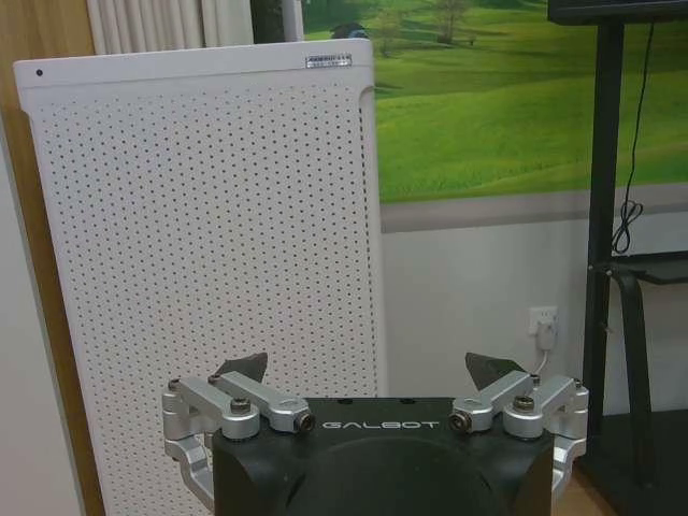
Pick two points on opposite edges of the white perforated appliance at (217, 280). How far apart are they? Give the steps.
Actual size ~ 53.3 cm
Edge pixels: (63, 291), (380, 270)
Size in the image = sqrt((380 - 63)**2 + (291 - 270)**2) = 318 px
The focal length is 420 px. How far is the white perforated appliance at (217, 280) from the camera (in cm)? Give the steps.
Distance from the camera = focal length * actual size / size in the image = 420 * 53.3 / 318 = 70.4 cm
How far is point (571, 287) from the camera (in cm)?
125.4
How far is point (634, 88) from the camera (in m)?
1.15
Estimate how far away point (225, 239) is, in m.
0.69
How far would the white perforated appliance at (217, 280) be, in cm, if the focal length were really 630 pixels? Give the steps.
Distance from the camera = focal length * actual size / size in the image = 630 * 53.3 / 318 = 105.6 cm
